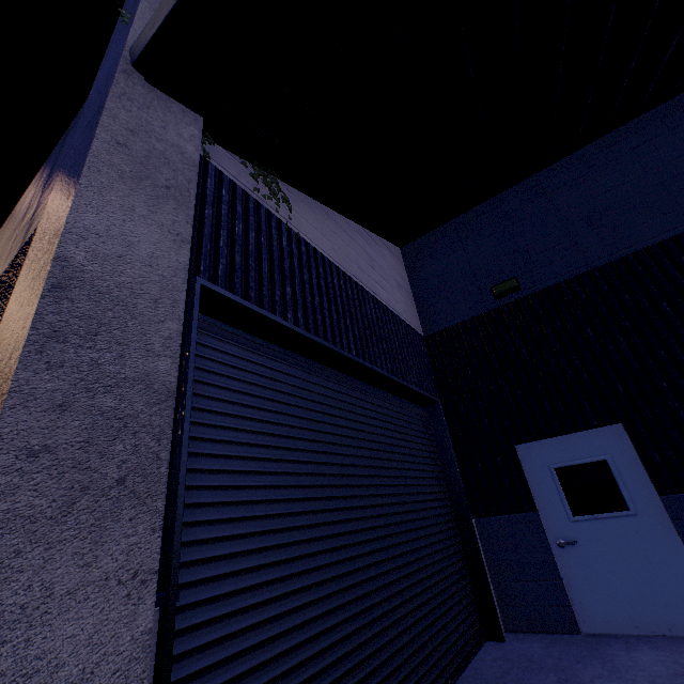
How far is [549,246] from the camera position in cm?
640

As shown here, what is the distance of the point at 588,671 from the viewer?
12.0 feet

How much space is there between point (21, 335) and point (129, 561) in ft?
3.65

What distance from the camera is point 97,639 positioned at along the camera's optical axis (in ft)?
4.28

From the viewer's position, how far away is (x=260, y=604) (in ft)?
7.52

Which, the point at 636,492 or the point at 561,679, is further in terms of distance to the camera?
the point at 636,492

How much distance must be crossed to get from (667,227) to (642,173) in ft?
3.79

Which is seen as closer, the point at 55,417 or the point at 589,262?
the point at 55,417

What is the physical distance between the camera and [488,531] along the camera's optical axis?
5543mm

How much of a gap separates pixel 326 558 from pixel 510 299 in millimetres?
5569

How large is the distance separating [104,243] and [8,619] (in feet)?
5.54

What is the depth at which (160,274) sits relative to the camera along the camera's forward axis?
2156 millimetres

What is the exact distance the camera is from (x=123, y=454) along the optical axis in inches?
63.3

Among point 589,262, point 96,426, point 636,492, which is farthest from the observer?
point 589,262

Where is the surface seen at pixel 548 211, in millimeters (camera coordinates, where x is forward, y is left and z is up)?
(6621, -4004, 2535)

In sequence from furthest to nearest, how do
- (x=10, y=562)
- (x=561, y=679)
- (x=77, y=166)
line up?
(x=561, y=679) → (x=77, y=166) → (x=10, y=562)

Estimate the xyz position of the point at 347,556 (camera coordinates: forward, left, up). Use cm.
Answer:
(316, -5, -198)

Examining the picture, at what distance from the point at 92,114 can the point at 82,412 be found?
2.31m

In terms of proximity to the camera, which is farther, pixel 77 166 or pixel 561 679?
pixel 561 679

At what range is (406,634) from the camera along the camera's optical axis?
136 inches

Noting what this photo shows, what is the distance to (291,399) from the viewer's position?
3.32 m

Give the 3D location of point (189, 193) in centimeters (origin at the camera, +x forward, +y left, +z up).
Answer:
(265, 118, 115)

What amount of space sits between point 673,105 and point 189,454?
9100mm
